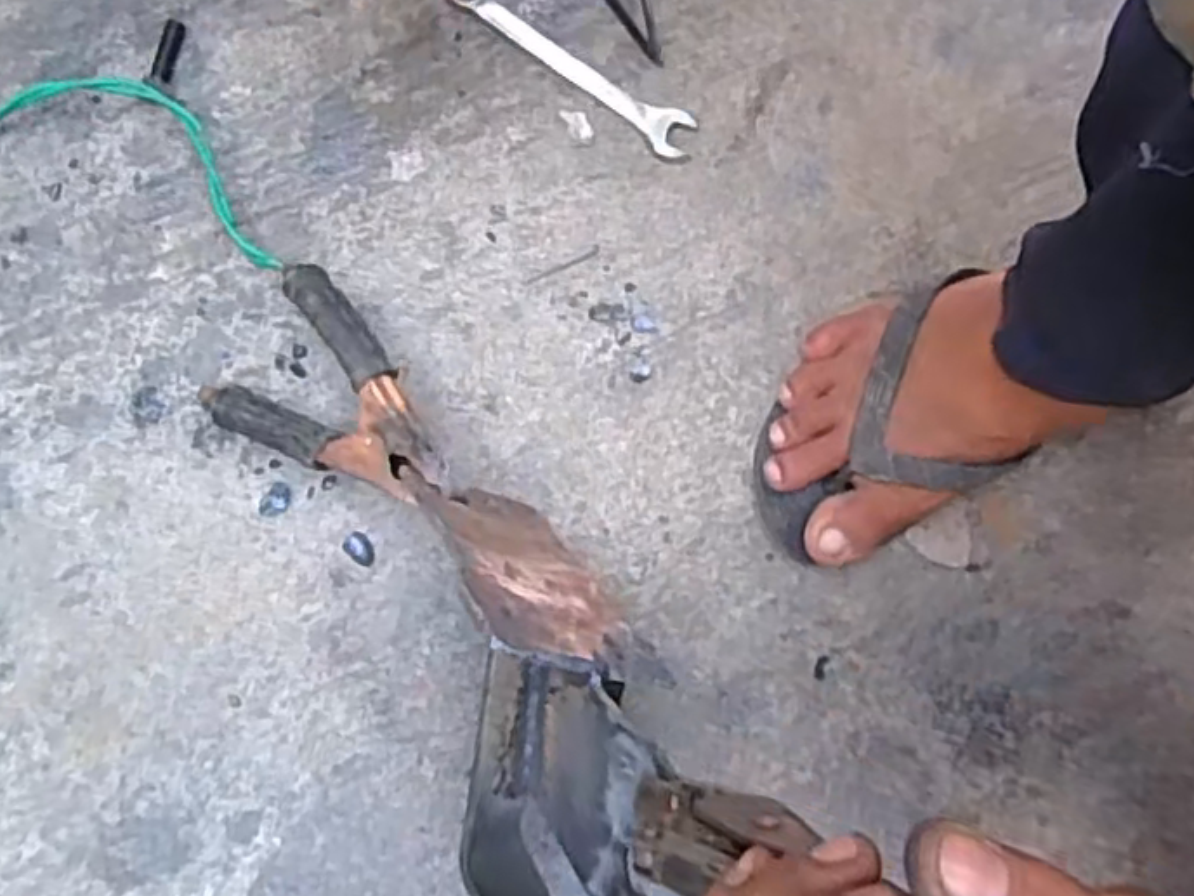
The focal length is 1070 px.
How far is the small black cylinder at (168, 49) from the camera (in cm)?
59.0
